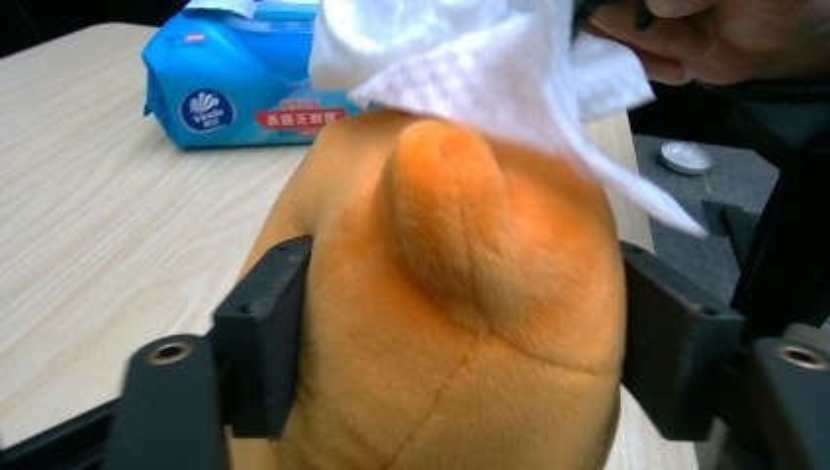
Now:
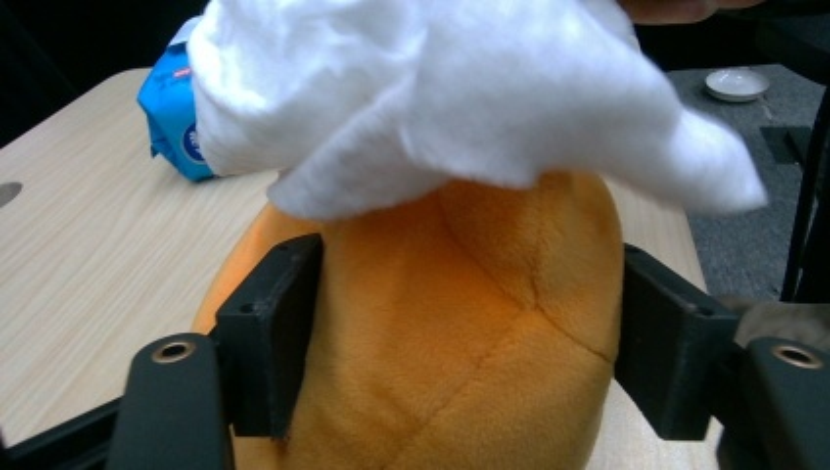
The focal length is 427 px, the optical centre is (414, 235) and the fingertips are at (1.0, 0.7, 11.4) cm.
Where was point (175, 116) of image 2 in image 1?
[179, 78]
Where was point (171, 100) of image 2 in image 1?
[178, 62]
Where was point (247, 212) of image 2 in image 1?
[238, 189]
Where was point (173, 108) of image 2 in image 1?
[179, 70]
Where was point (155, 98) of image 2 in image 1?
[162, 57]
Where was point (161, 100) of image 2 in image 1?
[168, 60]
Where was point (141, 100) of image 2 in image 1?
[146, 56]
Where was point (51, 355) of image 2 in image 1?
out of view
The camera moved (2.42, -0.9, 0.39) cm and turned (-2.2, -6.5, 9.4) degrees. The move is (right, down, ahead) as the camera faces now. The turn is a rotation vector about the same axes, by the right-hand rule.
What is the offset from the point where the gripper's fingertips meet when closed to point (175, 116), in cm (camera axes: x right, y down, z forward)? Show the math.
Same point in image 1: (179, 78)
Lens distortion: small
Corrected for the turn = (179, 78) rotated by (2.2, 6.5, -9.4) degrees = (214, 104)
Shift in x = 214 − 175 = 39 px
Pixels from centre = 214 − 414 = -200 px
Depth = (focal length × move right − pixels from centre × move ahead) ÷ shift = (427 × 2.42 − (-200) × 0.39) ÷ 39 = (1033.34 − (-78)) ÷ 39 = 1111.34 ÷ 39 = 28.5 cm
Right of the camera ≈ -16.2 cm
Down from the camera ≈ -8.0 cm
Offset = (right, down, depth) − fingertips = (-16.2, -8.0, 28.5) − (1.0, 0.7, 11.4) = (-17.2, -8.7, 17.1) cm
Between the fingers? no
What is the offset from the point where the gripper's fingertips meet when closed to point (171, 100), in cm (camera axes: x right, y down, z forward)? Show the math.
Same point in image 1: (178, 62)
Lens distortion: small
Corrected for the turn = (178, 62) rotated by (2.2, 6.5, -9.4) degrees = (210, 89)
Shift in x = 210 − 171 = 39 px
Pixels from centre = 210 − 414 = -204 px
Depth = (focal length × move right − pixels from centre × move ahead) ÷ shift = (427 × 2.42 − (-204) × 0.39) ÷ 39 = (1033.34 − (-79.56)) ÷ 39 = 1112.9 ÷ 39 = 28.5 cm
Right of the camera ≈ -16.5 cm
Down from the camera ≈ -9.1 cm
Offset = (right, down, depth) − fingertips = (-16.5, -9.1, 28.5) − (1.0, 0.7, 11.4) = (-17.5, -9.8, 17.1) cm
Between the fingers? no
